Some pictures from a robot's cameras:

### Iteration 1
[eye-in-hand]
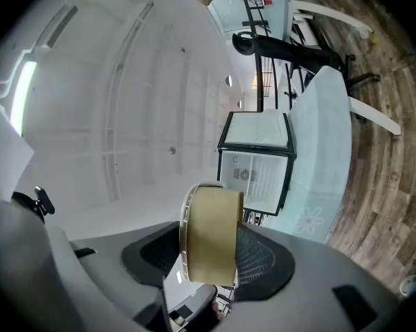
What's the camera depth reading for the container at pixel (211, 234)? 0.08 m.
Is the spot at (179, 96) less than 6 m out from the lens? Yes.

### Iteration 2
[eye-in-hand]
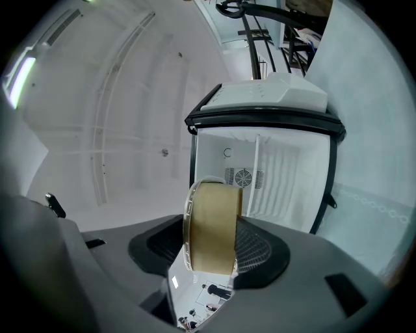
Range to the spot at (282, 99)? 0.18 m.
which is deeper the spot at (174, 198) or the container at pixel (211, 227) The spot at (174, 198).
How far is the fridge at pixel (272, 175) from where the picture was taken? 0.40 m.
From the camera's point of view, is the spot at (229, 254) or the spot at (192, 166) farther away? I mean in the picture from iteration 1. The spot at (192, 166).
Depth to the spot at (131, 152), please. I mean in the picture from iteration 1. 2.07 m.
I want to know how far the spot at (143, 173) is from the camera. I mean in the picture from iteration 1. 2.42 m.
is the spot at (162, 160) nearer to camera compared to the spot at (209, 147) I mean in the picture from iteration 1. Yes.
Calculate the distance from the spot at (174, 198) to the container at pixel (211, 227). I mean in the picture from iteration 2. 2.82 m.
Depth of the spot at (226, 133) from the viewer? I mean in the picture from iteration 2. 0.31 m.
